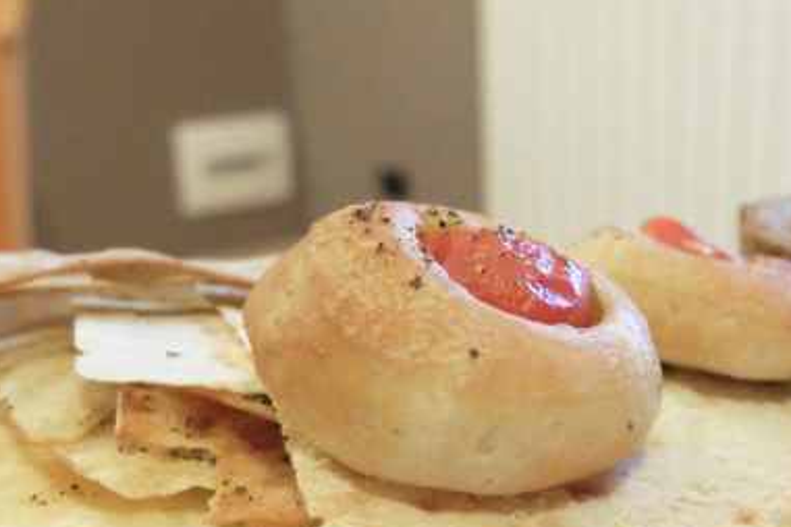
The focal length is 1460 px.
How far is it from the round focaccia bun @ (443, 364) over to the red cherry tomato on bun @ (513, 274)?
1.1 inches
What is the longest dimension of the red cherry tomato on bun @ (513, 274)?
1.2 inches
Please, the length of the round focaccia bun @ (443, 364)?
2.6 inches
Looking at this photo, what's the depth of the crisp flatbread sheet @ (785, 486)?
10.3 inches
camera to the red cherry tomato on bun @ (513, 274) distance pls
9.7 inches
